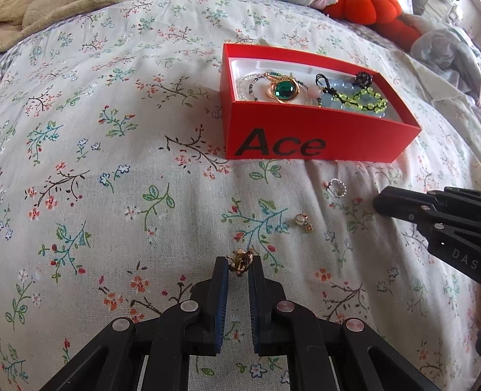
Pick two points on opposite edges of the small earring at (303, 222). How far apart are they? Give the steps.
Real size ~ 1.4 cm
Edge pixels: (299, 213), (307, 232)
Apparent size = sqrt((307 - 299)**2 + (232 - 213)**2) = 21 px
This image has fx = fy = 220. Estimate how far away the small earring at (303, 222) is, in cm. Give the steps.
Distance from the camera = focal length * real size / apparent size = 220 * 1.4 / 21 = 14.7 cm
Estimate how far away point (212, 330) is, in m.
0.068
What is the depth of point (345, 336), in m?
0.060
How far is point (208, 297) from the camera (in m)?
0.084
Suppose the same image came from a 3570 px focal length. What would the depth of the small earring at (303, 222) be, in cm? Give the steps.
Distance from the camera = focal length * real size / apparent size = 3570 * 1.4 / 21 = 238.0 cm
